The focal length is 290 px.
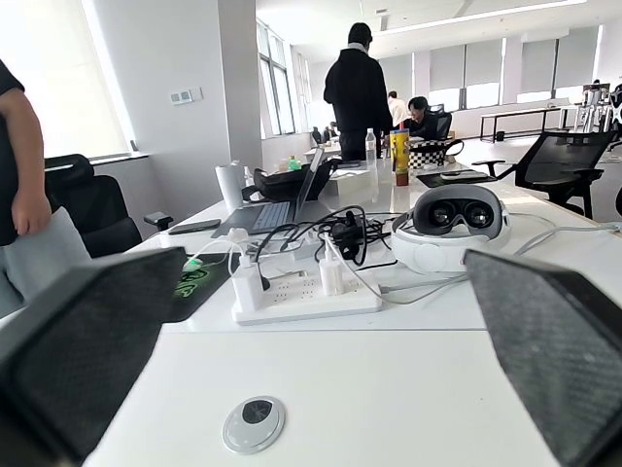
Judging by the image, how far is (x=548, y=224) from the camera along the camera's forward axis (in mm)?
626

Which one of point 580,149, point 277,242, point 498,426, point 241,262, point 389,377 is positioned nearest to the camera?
point 498,426

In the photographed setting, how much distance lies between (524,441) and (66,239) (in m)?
1.198

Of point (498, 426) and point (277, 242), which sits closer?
point (498, 426)

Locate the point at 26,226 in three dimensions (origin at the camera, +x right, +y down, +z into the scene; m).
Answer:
(-0.821, -0.056, 0.827)

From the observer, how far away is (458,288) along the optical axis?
0.451 m

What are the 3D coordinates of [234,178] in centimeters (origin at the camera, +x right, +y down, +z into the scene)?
(-33.6, -27.6, 120.0)

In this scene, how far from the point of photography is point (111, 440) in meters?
0.283

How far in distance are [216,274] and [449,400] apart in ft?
1.601

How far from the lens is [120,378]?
0.066 m

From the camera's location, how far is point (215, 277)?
610mm

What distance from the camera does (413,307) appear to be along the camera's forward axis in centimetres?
42.1

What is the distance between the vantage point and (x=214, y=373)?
34.9cm

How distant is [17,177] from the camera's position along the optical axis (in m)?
0.819

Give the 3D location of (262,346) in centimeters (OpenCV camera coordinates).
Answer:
(-7.0, 13.0, 38.2)

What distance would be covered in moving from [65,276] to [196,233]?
921 mm

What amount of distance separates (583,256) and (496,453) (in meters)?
0.424

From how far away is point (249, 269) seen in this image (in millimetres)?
425

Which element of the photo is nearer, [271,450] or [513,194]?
[271,450]

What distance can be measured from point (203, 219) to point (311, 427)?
37.39 inches

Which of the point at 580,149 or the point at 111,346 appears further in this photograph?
the point at 580,149

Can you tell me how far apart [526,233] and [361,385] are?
504mm

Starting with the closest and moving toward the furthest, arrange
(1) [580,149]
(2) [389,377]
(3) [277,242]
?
(2) [389,377] < (3) [277,242] < (1) [580,149]
